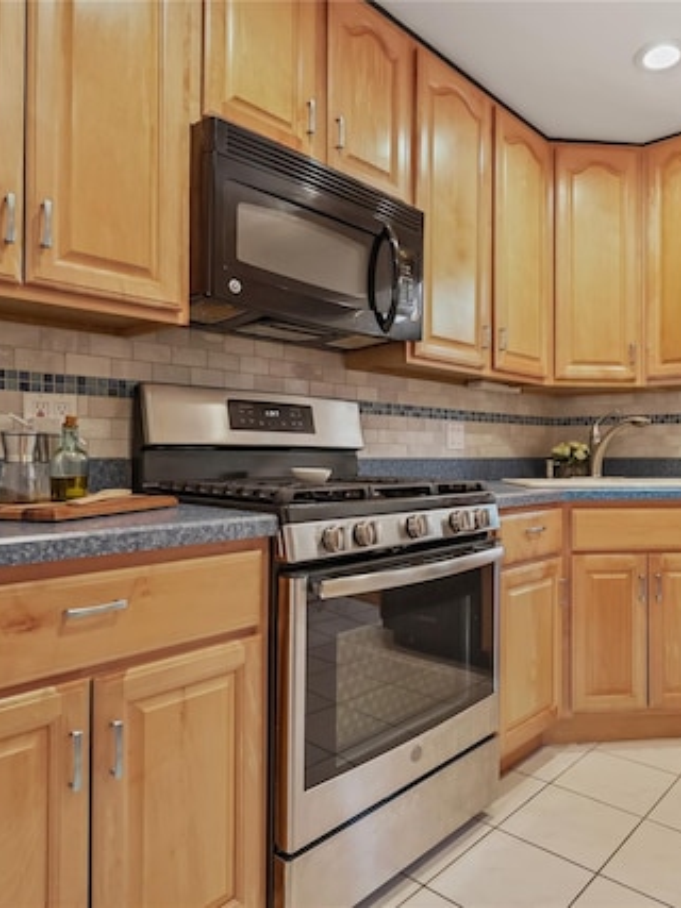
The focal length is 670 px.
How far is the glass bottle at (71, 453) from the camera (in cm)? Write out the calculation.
Edges: (69, 415), (68, 500)
True size ≈ 17.9 cm
Size in pixels = √((69 - 68)² + (500 - 415)²) = 85 px
Depth = focal length × true size / size in pixels = 670 × 17.9 / 85 = 141.1 cm
